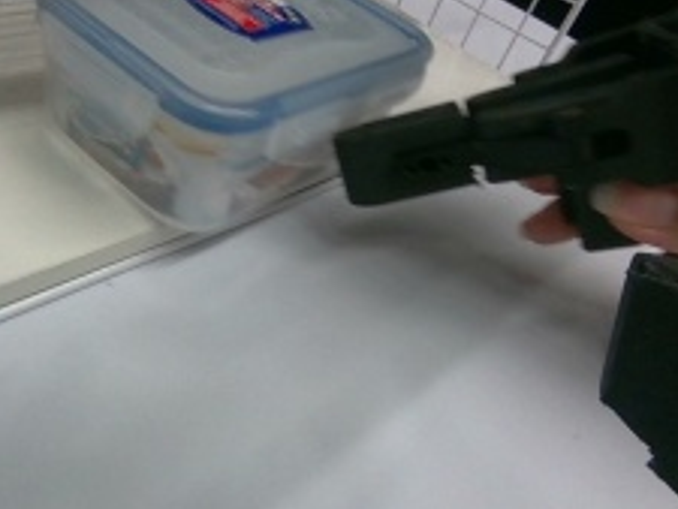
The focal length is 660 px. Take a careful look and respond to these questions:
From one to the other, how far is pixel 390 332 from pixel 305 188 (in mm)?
71

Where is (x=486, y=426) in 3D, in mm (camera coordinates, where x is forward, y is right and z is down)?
(212, 44, 53)

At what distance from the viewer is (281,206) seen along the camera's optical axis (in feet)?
0.831

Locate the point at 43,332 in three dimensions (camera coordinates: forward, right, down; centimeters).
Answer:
(17.4, -8.3, 2.2)

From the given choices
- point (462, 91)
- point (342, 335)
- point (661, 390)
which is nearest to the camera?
point (661, 390)

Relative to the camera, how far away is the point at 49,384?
0.164m

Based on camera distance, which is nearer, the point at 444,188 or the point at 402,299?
the point at 444,188

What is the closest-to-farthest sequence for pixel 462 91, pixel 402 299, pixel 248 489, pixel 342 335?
pixel 248 489, pixel 342 335, pixel 402 299, pixel 462 91

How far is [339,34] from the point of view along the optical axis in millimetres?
225

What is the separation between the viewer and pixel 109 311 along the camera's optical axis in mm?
188

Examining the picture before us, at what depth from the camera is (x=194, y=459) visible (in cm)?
16.5

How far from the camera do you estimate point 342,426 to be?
191 mm

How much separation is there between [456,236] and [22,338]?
0.178 meters

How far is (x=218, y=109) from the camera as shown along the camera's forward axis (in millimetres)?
171

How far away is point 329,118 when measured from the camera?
0.207 m

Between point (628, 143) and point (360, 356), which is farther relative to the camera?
point (360, 356)

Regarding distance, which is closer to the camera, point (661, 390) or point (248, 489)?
point (661, 390)

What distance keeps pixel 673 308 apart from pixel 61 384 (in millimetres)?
140

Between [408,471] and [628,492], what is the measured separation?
7.2 centimetres

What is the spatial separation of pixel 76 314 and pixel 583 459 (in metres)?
0.160

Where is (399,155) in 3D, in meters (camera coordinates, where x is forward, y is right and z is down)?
(0.207, 0.017, -0.031)

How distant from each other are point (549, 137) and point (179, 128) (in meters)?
0.099

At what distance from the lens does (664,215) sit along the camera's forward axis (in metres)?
0.194
